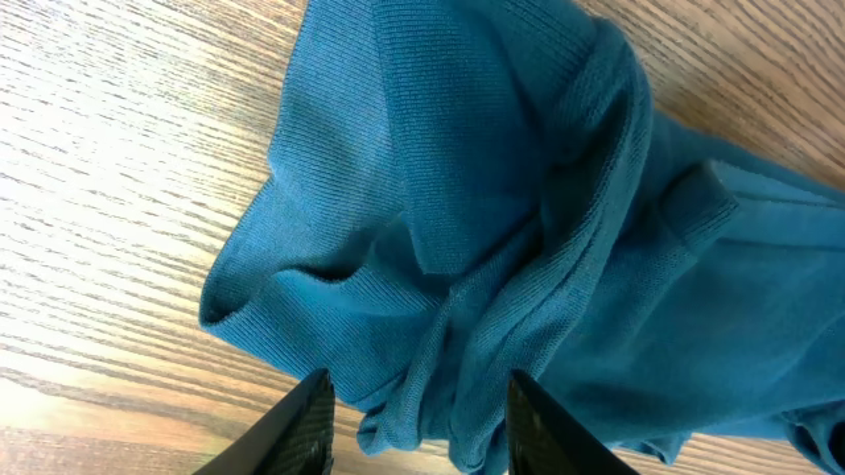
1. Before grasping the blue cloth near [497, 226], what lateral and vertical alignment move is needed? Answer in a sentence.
Move 0.027m right and 0.010m up to align with the blue cloth.
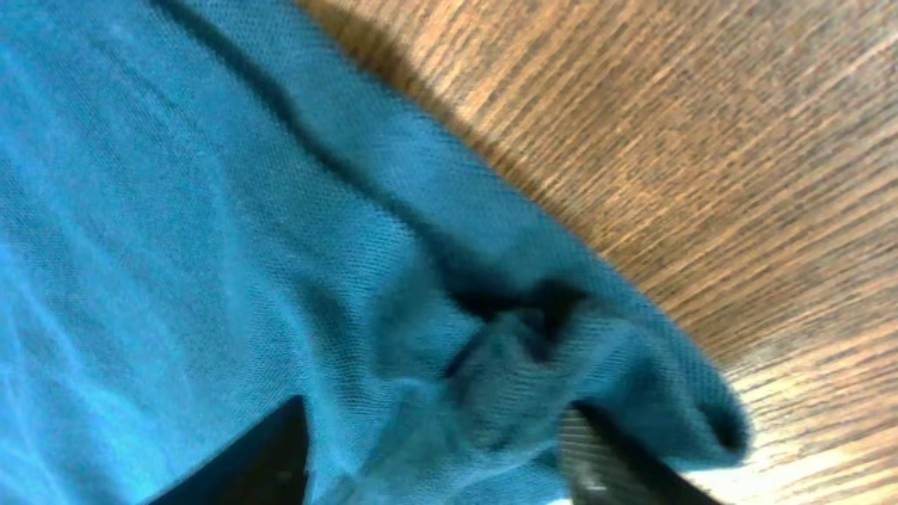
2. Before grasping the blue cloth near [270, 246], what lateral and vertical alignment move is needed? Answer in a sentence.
Move 0.035m left and 0.034m up to align with the blue cloth.
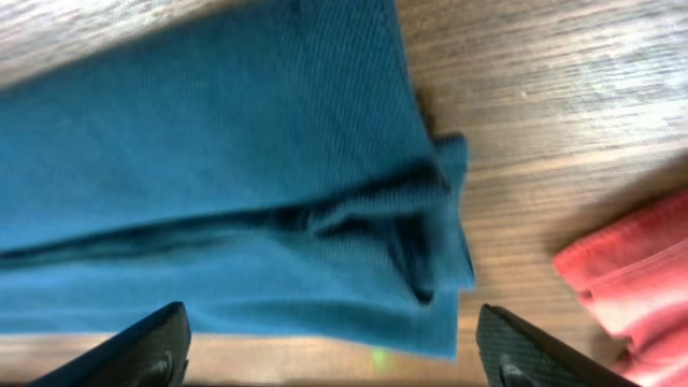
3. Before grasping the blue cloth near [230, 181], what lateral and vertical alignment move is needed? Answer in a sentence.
Move 0.035m left and 0.028m up to align with the blue cloth.
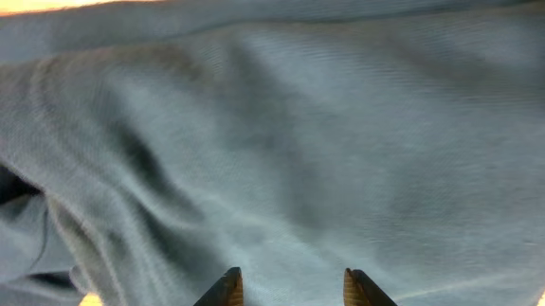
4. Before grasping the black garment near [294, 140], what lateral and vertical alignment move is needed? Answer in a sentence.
Move 0.003m left and 0.025m up to align with the black garment near [294, 140].
